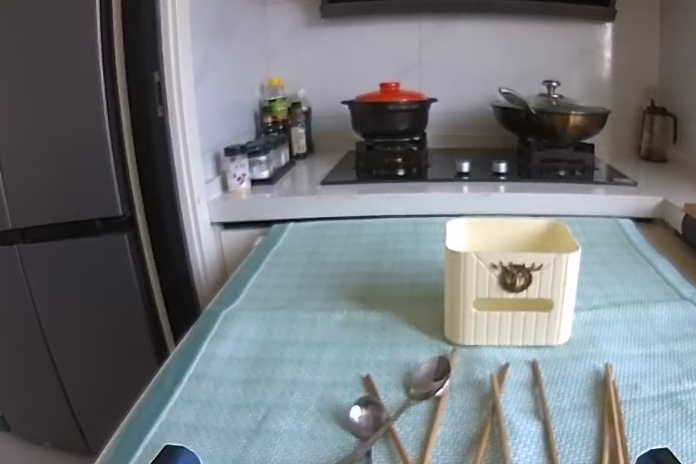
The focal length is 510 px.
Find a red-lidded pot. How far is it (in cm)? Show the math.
Pixel: (393, 113)
Edges: (350, 110), (428, 110)
Apparent size = 428 - 350 = 78 px
Physical size ≈ 20.1 cm
Depth = focal length * physical size / apparent size = 510 * 20.1 / 78 = 131.4 cm
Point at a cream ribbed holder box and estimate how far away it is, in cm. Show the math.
Pixel: (512, 274)
Edges: (445, 281), (577, 282)
Apparent size = sqrt((577 - 445)^2 + (282 - 281)^2) = 132 px
Physical size ≈ 15.9 cm
Depth = focal length * physical size / apparent size = 510 * 15.9 / 132 = 61.4 cm
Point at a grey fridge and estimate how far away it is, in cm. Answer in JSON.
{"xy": [14, 56], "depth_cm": 86.5}
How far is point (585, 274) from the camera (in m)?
0.829
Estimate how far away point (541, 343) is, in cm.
63.0
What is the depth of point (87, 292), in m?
1.137
